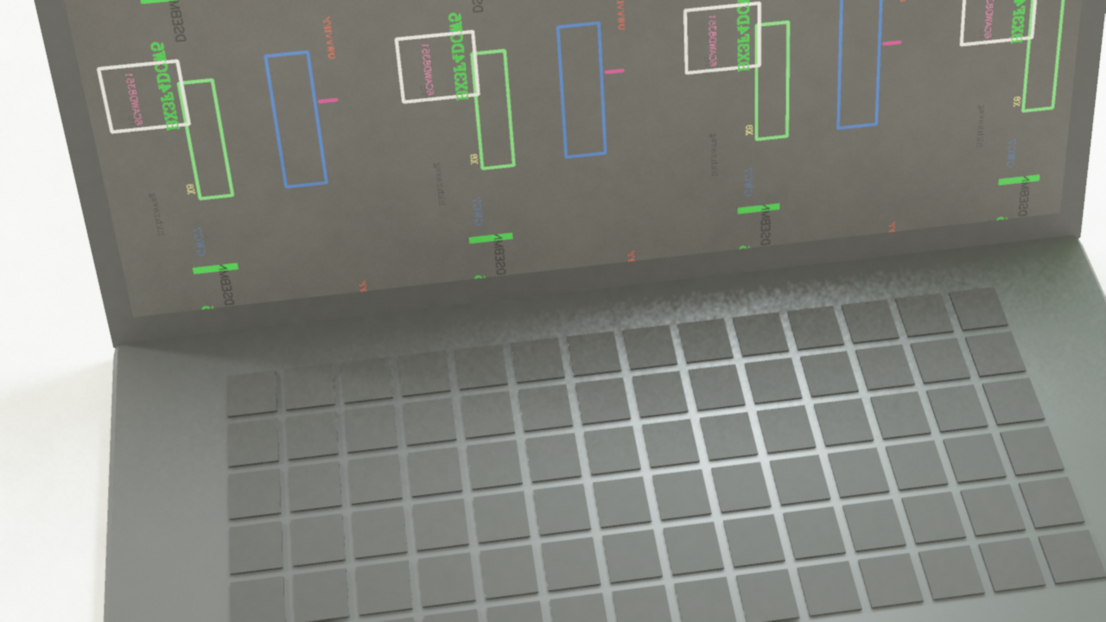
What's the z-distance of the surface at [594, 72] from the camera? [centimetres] 49.2 centimetres
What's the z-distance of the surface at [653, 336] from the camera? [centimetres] 51.6 centimetres
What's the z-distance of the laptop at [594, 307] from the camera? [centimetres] 52.4 centimetres
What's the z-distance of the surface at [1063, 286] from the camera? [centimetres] 52.9 centimetres
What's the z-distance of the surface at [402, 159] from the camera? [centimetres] 49.8 centimetres
